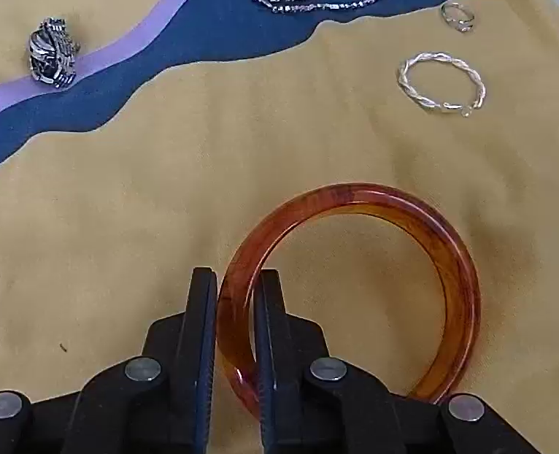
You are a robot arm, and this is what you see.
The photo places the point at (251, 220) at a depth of 14.8 cm.
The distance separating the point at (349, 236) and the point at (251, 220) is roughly 3.3 cm.
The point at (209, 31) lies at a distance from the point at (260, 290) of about 11.7 cm.
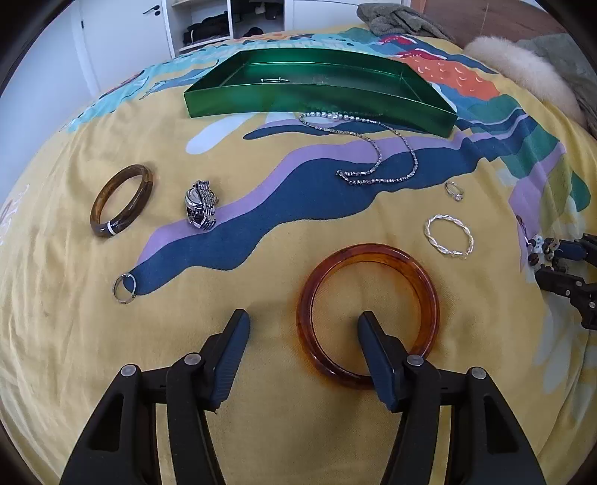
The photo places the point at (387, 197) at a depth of 14.6 cm.
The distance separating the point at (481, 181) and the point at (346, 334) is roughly 19.4 cm.
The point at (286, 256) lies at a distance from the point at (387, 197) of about 8.1 cm.
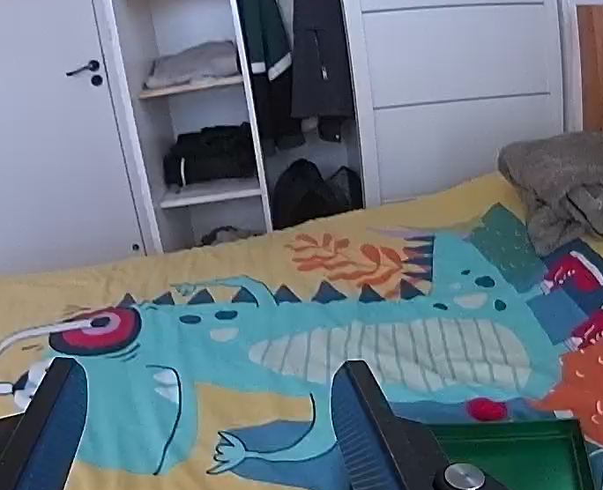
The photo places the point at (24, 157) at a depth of 220.2 cm.
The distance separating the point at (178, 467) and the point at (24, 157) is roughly 200.1 cm.
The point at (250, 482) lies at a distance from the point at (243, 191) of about 128.1 cm.
